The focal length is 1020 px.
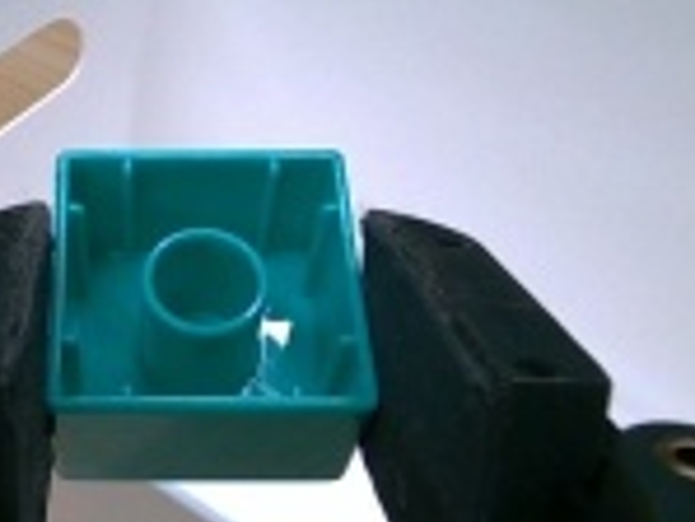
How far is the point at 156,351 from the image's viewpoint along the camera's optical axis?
0.317ft

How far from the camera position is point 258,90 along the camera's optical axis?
35.9 centimetres

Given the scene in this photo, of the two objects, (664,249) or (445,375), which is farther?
(664,249)

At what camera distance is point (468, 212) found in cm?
34.0

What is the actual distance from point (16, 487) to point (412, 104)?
0.266m

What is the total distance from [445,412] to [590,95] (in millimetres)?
223

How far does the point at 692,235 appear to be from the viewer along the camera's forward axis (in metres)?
0.298

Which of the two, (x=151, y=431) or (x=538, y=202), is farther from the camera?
(x=538, y=202)

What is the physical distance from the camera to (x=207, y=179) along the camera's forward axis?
0.109 m

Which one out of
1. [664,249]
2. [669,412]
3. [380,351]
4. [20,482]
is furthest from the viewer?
[669,412]

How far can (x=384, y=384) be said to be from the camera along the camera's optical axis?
9.6cm

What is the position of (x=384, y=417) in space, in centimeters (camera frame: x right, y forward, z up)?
(0.3, 9.6, -1.4)

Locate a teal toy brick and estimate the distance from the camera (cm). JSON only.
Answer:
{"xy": [212, 281], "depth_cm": 10.3}

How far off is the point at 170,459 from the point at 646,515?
0.047 m

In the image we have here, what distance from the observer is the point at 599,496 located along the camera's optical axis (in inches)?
3.10

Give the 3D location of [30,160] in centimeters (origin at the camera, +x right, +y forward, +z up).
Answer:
(-10.7, 33.0, 3.4)

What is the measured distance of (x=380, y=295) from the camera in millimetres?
98

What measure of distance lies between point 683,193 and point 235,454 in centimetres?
22.0
